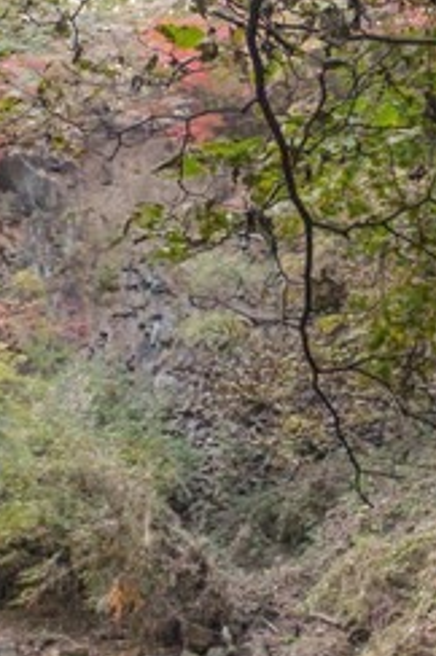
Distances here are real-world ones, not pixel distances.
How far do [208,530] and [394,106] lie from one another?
17.0 m

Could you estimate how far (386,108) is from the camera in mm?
3547

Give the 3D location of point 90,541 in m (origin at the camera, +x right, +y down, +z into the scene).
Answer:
(-1.63, 2.72, 18.13)

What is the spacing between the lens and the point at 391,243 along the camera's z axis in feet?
12.7

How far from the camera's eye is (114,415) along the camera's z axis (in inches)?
821

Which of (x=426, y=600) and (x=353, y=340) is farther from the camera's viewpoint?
(x=426, y=600)

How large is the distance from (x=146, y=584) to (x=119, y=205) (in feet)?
28.3

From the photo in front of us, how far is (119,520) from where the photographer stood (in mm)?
18165

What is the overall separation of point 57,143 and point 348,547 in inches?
541

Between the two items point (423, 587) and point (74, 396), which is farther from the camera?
point (74, 396)

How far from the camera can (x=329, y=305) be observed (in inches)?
171

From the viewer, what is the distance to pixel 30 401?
18023 millimetres

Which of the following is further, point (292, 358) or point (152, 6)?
point (152, 6)

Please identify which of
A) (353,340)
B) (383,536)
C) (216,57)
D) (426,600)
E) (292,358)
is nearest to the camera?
(216,57)

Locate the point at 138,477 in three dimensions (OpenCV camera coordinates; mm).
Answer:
(-1043, 1952, 18628)

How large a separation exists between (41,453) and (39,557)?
59.5 inches

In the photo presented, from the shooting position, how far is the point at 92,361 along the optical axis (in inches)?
870

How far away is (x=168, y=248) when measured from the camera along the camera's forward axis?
10.9 feet

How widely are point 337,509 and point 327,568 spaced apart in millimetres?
1497

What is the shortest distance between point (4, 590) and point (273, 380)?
11.9 meters

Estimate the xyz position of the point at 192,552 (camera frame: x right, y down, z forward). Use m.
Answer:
(-0.33, 2.84, 18.04)

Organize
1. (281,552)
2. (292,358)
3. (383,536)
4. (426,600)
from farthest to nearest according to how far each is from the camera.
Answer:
(281,552)
(383,536)
(426,600)
(292,358)

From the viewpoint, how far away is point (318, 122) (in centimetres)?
325
